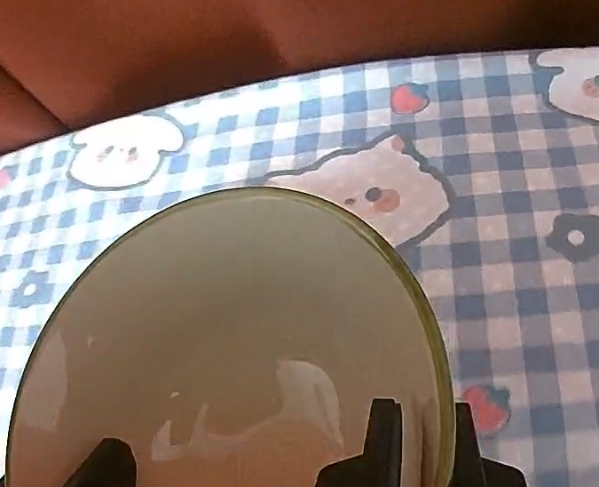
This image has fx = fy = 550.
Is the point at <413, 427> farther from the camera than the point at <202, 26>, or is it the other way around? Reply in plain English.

The point at <202, 26>, I'd say.

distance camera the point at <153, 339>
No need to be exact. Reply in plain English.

Somewhere near 16 cm.

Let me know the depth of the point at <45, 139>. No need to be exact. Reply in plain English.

Its depth is about 43 cm.

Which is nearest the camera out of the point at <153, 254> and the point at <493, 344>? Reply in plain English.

Should be the point at <153, 254>.

